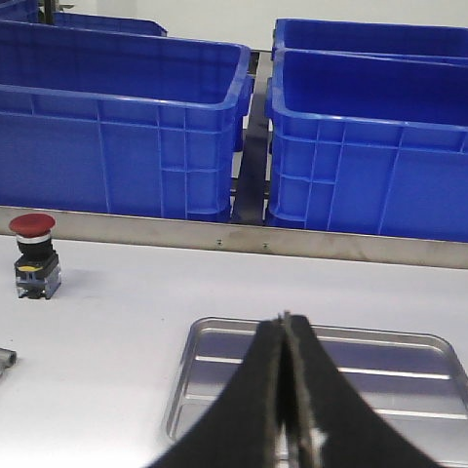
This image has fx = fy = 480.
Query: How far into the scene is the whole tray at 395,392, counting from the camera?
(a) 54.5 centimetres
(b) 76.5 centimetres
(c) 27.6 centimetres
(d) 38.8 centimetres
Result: (d) 38.8 centimetres
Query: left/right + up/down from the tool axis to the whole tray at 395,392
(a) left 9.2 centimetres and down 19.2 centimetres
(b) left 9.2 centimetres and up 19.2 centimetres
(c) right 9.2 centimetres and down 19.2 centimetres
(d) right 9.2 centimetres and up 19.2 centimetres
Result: (c) right 9.2 centimetres and down 19.2 centimetres
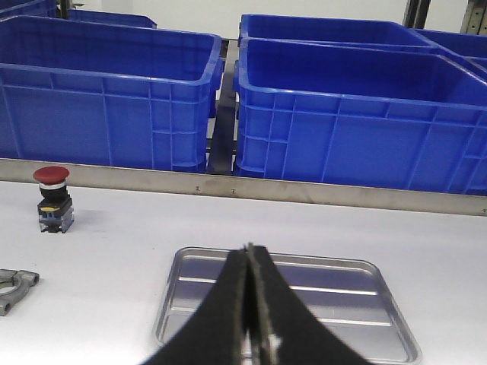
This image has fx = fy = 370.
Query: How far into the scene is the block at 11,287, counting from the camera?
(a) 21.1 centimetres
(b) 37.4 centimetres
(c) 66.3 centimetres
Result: (b) 37.4 centimetres
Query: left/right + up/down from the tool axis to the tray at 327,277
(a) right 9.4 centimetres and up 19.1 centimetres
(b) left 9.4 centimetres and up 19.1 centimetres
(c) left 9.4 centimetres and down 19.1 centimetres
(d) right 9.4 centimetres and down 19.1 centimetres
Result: (d) right 9.4 centimetres and down 19.1 centimetres
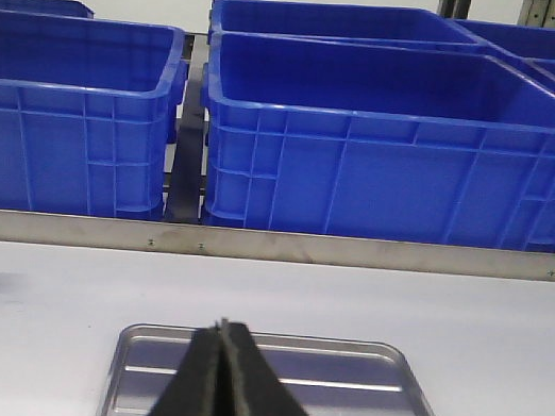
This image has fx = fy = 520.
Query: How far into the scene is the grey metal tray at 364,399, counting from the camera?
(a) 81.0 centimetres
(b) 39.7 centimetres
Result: (b) 39.7 centimetres
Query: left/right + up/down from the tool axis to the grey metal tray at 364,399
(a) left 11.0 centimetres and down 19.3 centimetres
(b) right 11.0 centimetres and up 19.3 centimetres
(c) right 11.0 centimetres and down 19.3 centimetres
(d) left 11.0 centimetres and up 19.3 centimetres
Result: (c) right 11.0 centimetres and down 19.3 centimetres
